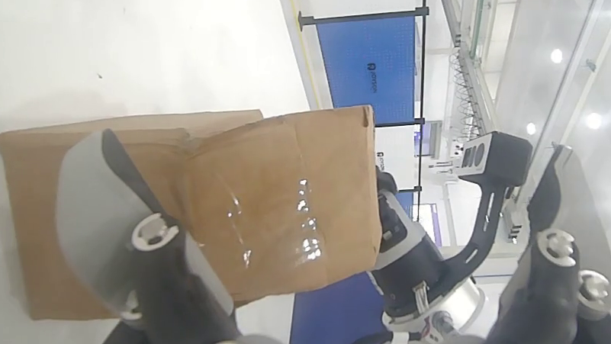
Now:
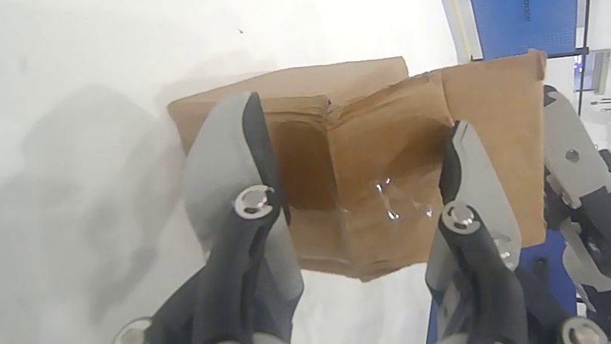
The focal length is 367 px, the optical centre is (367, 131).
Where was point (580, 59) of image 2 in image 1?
[418, 128]
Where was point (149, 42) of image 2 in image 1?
[3, 76]
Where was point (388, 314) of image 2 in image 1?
out of view
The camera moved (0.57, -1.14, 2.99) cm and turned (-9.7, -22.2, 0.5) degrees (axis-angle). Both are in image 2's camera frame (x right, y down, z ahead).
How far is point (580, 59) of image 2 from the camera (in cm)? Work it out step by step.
Same point in image 1: (418, 128)
Lens distortion: small
Corrected for the turn = (418, 128) rotated by (9.7, 22.2, -0.5) degrees = (582, 58)
Parallax in x = 582 - 580 = 2 px, too small to triangulate
Estimated depth ~ 389.8 cm
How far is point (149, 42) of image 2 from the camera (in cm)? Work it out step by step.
Same point in image 1: (3, 76)
Lens distortion: too large to triangulate
Estimated depth ~ 14.9 cm
